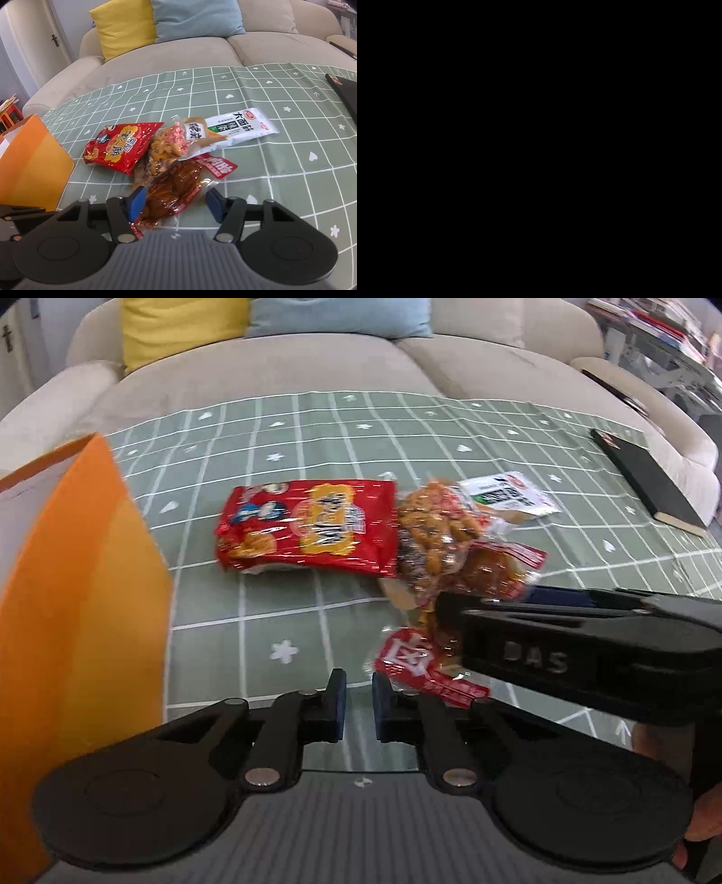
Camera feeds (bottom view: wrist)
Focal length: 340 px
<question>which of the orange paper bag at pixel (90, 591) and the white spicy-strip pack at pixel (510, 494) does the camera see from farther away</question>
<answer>white spicy-strip pack</answer>
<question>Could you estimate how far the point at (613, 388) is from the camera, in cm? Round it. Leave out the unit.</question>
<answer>62</answer>
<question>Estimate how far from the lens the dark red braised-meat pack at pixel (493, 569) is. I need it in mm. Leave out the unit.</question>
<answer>196</answer>
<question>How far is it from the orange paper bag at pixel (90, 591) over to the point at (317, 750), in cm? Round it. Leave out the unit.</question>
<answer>13</answer>
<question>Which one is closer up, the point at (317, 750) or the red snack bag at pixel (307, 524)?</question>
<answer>point at (317, 750)</answer>
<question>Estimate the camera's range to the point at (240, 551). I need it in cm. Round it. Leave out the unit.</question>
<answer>19</answer>
